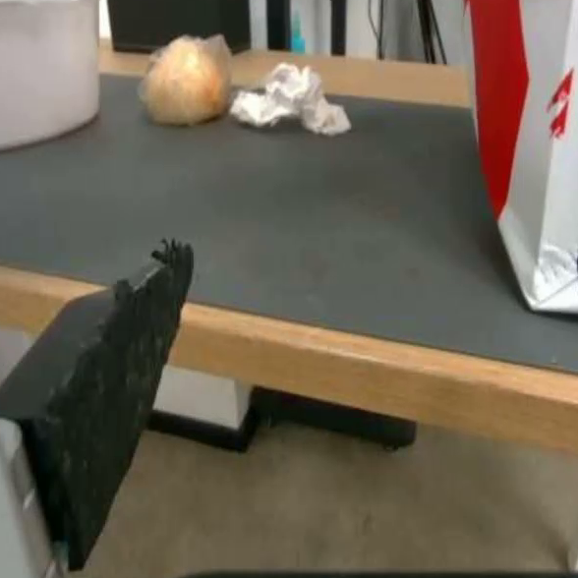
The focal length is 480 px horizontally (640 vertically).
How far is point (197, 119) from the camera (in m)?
0.48
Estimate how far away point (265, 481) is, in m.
1.18
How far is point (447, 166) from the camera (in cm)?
42.8
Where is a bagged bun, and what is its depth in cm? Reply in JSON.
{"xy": [187, 82], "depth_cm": 46.9}
